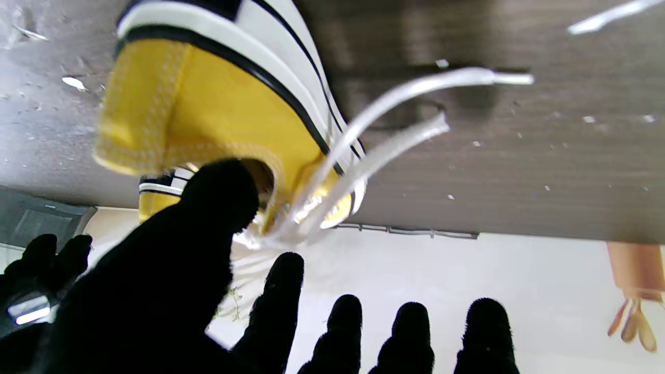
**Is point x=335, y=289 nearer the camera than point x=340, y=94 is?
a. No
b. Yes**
a

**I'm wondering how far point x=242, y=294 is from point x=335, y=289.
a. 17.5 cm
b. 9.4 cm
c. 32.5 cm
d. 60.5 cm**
a

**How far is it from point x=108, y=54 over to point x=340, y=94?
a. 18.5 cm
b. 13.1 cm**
b

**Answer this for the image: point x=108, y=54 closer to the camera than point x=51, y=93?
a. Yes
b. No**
a

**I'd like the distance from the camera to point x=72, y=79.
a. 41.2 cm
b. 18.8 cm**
b

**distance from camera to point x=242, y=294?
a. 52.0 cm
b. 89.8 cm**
a

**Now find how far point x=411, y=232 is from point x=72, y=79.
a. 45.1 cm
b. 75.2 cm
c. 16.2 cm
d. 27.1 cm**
a

